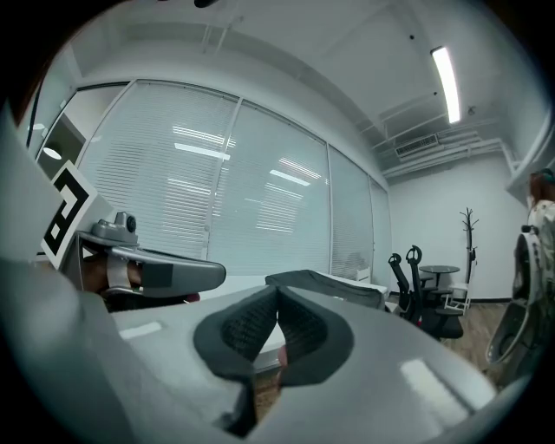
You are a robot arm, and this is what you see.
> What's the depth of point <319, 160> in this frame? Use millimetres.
1334 millimetres.
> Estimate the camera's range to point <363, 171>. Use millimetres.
1910 millimetres.
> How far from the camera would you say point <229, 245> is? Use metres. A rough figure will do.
0.79 metres.
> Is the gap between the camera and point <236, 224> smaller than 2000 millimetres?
Yes.
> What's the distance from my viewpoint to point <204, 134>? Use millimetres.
764 millimetres.
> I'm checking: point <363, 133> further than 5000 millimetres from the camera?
No.
